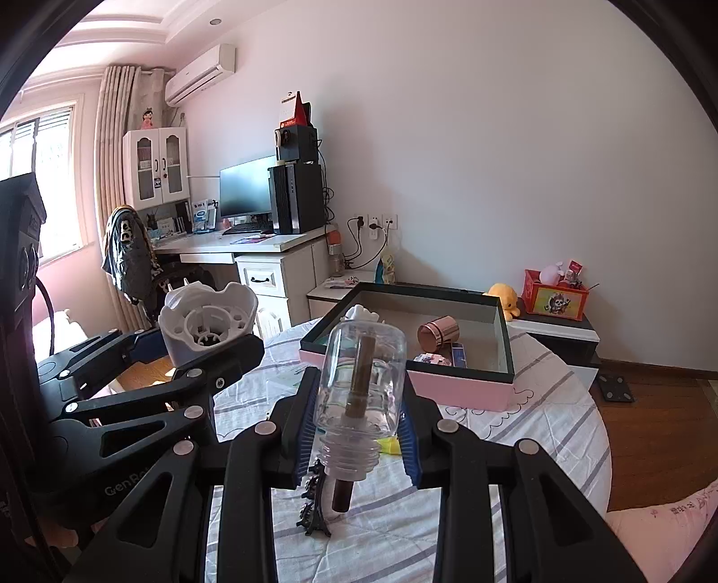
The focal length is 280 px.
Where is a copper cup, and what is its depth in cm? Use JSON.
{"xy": [442, 331], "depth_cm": 39.7}
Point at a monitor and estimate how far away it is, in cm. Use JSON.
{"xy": [242, 183], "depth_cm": 155.9}
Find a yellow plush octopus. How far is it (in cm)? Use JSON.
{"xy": [510, 294], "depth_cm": 110.2}
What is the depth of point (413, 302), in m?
0.530
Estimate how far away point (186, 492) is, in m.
0.047
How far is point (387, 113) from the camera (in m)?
1.221
